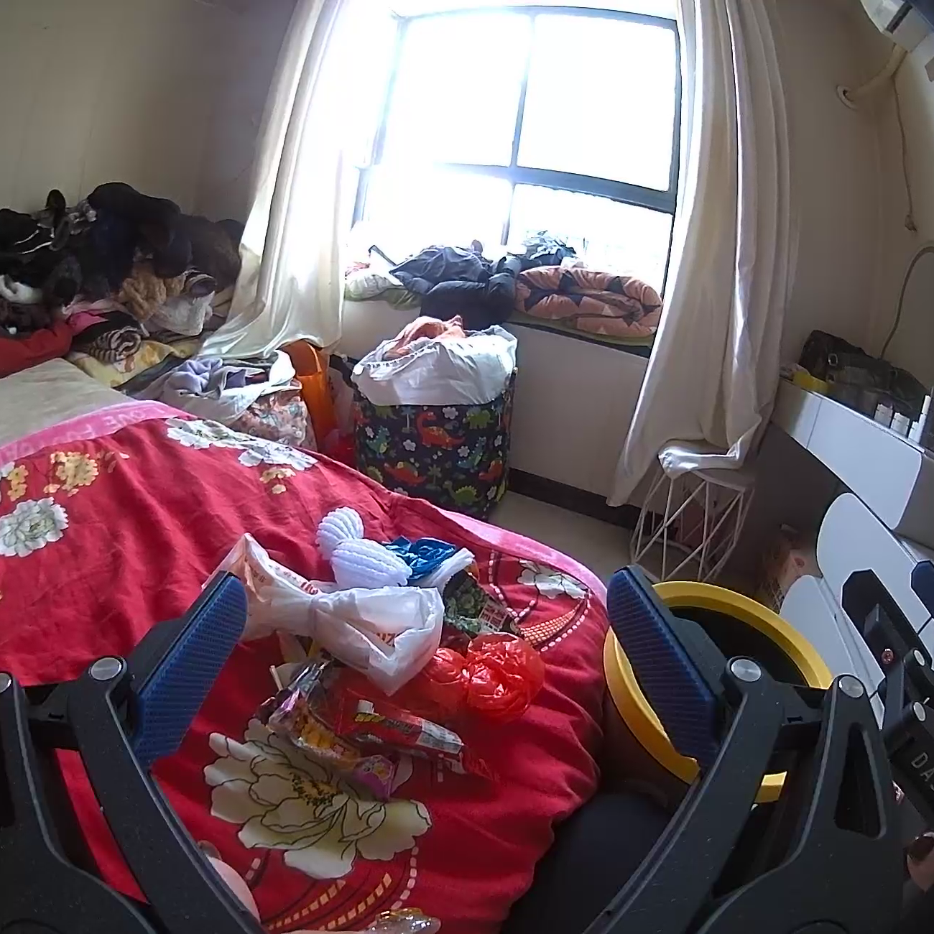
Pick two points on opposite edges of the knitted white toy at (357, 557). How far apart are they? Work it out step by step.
Physical size: about 4.1 cm
Edges: (335, 579), (374, 541)
Size in the image = sqrt((374 - 335)^2 + (579 - 541)^2) = 54 px
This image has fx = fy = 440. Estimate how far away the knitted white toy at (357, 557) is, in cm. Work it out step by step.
Distance = focal length * physical size / size in the image = 440 * 4.1 / 54 = 33.4 cm
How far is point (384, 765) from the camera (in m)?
0.201
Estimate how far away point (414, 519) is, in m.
0.454
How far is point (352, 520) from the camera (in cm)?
38.1
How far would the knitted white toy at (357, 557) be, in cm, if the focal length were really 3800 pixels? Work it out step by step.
Distance = focal length * physical size / size in the image = 3800 * 4.1 / 54 = 288.5 cm
